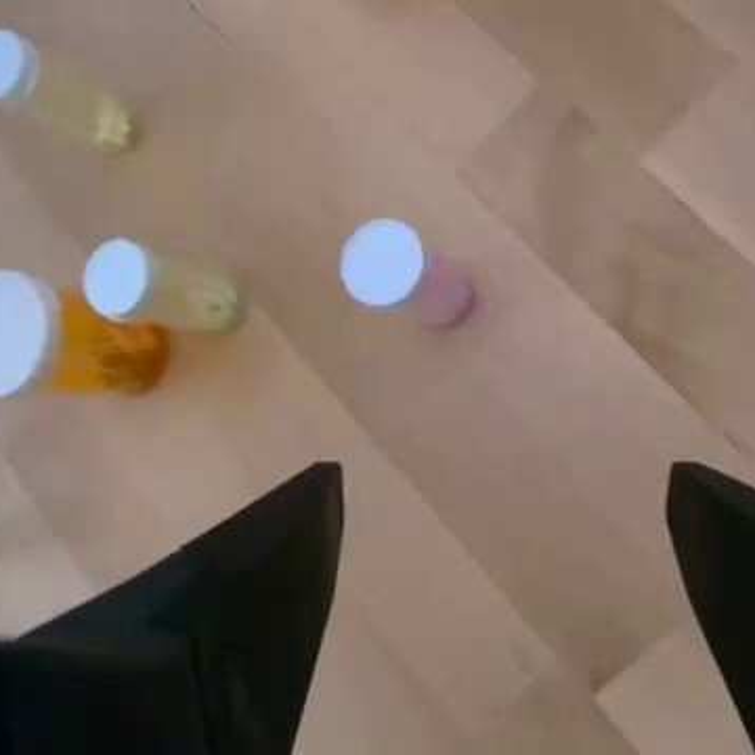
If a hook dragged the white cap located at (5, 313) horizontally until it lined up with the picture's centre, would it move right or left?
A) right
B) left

A

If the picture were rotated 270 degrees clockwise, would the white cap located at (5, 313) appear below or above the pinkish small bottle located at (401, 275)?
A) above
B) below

B

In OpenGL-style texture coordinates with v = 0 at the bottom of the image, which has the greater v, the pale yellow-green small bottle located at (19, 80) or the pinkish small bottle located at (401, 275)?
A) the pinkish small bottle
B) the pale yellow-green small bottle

B

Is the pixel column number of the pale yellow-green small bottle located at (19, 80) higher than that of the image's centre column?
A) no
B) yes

A

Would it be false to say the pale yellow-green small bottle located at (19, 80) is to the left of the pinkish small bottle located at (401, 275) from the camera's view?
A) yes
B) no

B

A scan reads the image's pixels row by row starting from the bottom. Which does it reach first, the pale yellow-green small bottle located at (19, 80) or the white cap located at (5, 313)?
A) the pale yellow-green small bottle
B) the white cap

B

